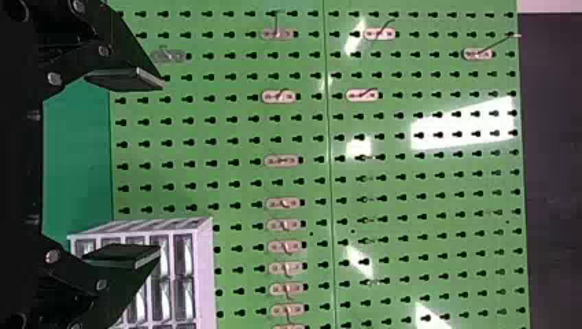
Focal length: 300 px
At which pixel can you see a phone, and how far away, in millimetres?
This image doesn't seem to have a phone in it.

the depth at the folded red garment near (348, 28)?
I don't see a folded red garment.

Quick one: point (196, 78) or point (183, 265), which is farther out from the camera?
Point (196, 78).

Please report the distance between the lens and point (268, 178).
Approx. 599 millimetres.

